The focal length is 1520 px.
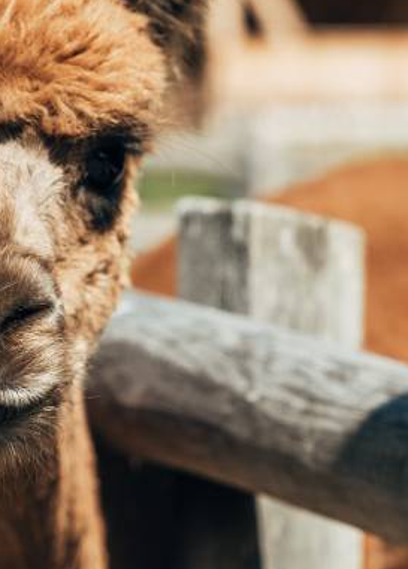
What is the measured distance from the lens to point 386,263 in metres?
3.58

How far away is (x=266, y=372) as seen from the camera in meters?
2.40

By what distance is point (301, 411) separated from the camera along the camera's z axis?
7.58ft

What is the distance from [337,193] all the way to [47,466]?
1.63m

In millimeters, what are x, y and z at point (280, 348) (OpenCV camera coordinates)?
(120, 101, 2421)

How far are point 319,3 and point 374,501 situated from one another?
24.6 metres

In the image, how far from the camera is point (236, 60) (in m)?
19.1

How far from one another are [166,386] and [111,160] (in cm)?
43

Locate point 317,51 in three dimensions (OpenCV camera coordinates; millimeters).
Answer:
(1443, -2969, 19384)

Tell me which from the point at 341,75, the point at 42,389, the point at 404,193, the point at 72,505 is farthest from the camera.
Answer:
the point at 341,75

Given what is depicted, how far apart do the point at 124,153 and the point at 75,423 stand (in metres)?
0.48

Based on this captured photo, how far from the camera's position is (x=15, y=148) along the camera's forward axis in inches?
86.8

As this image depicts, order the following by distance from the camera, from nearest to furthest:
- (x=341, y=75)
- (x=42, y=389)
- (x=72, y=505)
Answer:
(x=42, y=389), (x=72, y=505), (x=341, y=75)

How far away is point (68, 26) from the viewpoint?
2.29m

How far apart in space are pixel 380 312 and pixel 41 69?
1.38 metres

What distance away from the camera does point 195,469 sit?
2532 mm

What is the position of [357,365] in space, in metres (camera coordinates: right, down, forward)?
(0.23, 0.12, 2.31)

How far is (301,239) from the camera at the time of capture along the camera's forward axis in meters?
2.65

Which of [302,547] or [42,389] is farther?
[302,547]

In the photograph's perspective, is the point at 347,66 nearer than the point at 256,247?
No

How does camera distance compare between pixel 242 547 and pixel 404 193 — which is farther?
pixel 404 193

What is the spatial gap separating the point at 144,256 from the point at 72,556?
1.56 meters

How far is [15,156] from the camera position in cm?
220
